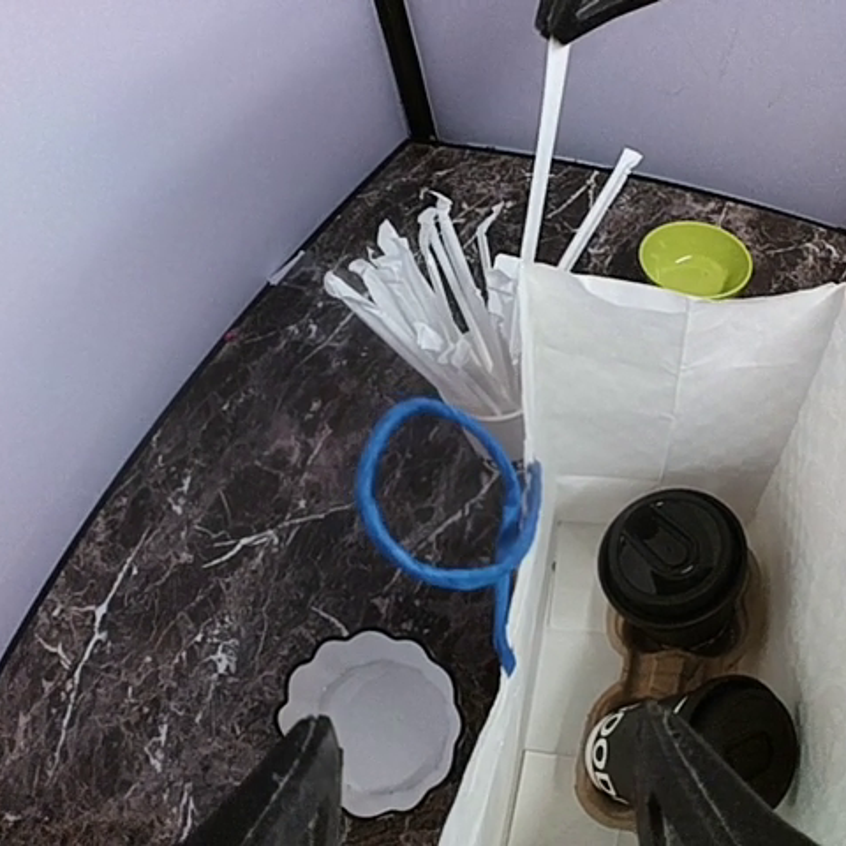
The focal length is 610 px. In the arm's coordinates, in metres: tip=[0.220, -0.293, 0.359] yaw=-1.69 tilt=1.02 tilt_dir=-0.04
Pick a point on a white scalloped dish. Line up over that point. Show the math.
White scalloped dish: pixel (385, 695)
Where the gripper would land: (553, 774)
Error right in the picture ≈ -0.121 m
Error up in the picture ≈ 0.061 m
Picture right, in the arm's axes = (cos(yaw), sin(yaw)) = (cos(-1.69), sin(-1.69)) = (-0.119, -0.993)
Picture up, in the arm's axes = (-sin(yaw), cos(yaw)) = (0.993, -0.119)
Move = error right × picture right + error up × picture up = -0.121 × (-0.119, -0.993) + 0.061 × (0.993, -0.119) = (0.075, 0.113) m
Goal = tip + move = (0.220, -0.293) + (0.075, 0.113) = (0.295, -0.180) m
Distance to move = √(0.075² + 0.113²) = 0.136 m
Already lined up (within 0.02 m)? 0.136 ≥ 0.02, so no
